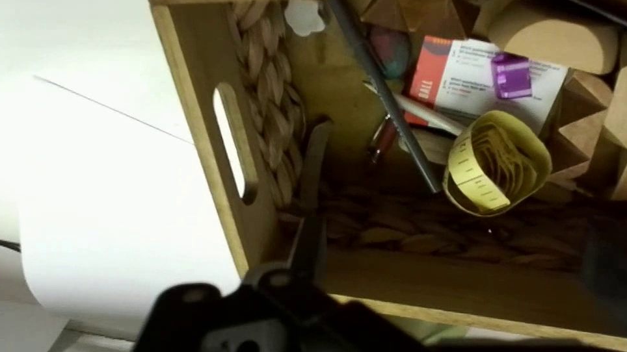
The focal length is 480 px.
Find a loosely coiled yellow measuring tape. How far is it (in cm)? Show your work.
Pixel: (498, 168)
Opposite edges: (453, 202), (532, 131)
Size in the image = √((532 - 453)² + (202 - 131)²) = 106 px
Actual size ≈ 6.8 cm
Depth = focal length × actual size / size in the image = 480 × 6.8 / 106 = 30.8 cm
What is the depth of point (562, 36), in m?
0.256
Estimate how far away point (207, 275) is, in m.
0.482
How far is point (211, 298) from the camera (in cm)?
10.7
